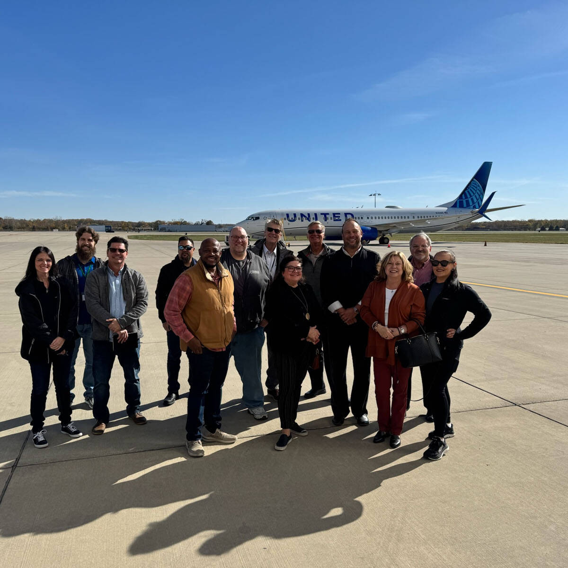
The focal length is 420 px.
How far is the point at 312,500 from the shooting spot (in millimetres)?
2986

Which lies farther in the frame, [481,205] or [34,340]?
[481,205]

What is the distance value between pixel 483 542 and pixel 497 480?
79 centimetres

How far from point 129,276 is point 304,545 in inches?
118

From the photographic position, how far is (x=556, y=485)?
124 inches

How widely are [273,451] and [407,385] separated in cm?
136

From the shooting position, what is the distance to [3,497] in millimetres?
2996

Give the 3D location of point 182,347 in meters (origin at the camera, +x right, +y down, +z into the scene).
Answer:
(-0.89, 0.56, 3.74)

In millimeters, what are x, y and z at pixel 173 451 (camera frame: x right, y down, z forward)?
(-976, 1478, 3738)

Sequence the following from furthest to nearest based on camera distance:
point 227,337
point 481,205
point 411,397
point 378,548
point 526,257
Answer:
point 481,205 → point 526,257 → point 411,397 → point 227,337 → point 378,548

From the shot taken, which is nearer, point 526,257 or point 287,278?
point 287,278

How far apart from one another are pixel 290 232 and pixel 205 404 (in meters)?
35.7

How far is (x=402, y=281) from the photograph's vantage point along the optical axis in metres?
3.90

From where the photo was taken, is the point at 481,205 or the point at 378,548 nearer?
the point at 378,548

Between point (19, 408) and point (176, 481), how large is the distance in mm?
2370

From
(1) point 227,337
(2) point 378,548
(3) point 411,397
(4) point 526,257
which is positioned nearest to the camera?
(2) point 378,548

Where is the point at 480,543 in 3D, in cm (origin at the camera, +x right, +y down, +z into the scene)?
(119, 157, 255)

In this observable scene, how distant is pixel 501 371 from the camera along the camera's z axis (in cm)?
565

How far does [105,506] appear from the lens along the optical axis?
2914mm

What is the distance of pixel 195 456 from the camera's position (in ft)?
11.9

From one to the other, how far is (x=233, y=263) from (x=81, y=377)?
283 centimetres

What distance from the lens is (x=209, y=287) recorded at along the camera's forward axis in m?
3.66

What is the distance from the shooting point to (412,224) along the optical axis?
4322 centimetres
